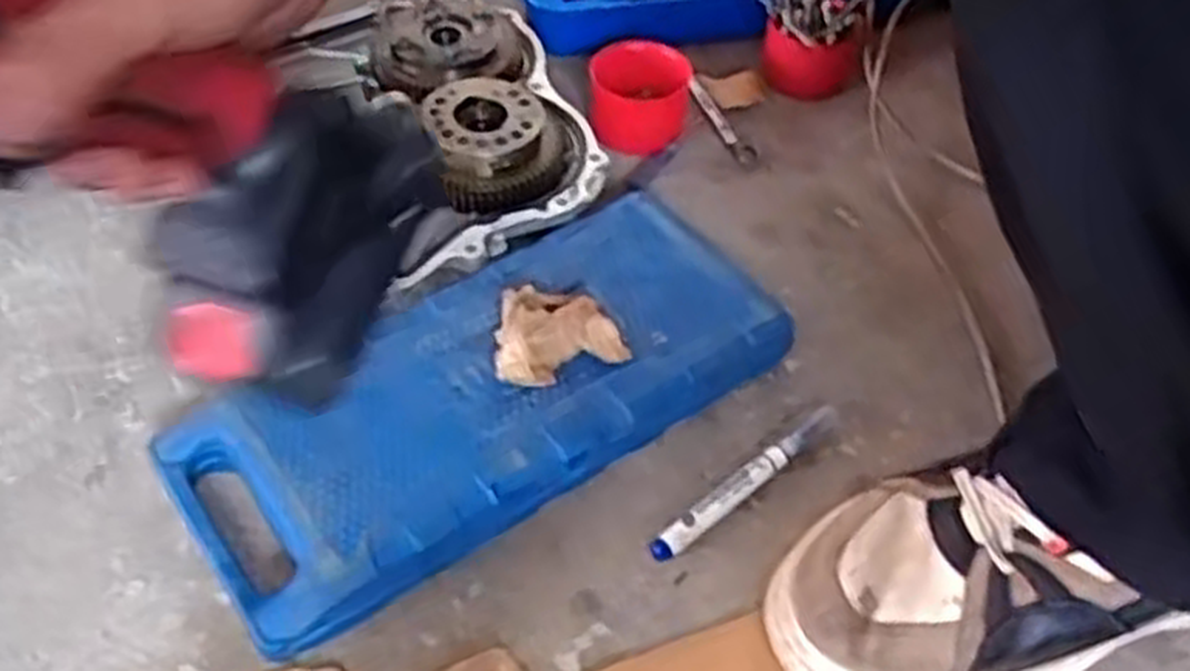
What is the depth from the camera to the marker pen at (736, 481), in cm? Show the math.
Edges: (652, 557), (834, 409)
Real size across the line of sight: about 11.9 cm
Size in pixels = sqrt((834 - 652)^2 + (557 - 409)^2) = 235 px
Focal length: about 1060 px
Distance from the camera = focal length * real size / size in pixels = 1060 * 11.9 / 235 = 53.7 cm
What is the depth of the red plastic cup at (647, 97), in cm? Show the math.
Edges: (640, 39), (640, 155)
Real size across the line of sight: about 7.9 cm
Size in pixels = 155 - 39 = 116 px
Distance from the camera = focal length * real size / size in pixels = 1060 * 7.9 / 116 = 72.2 cm
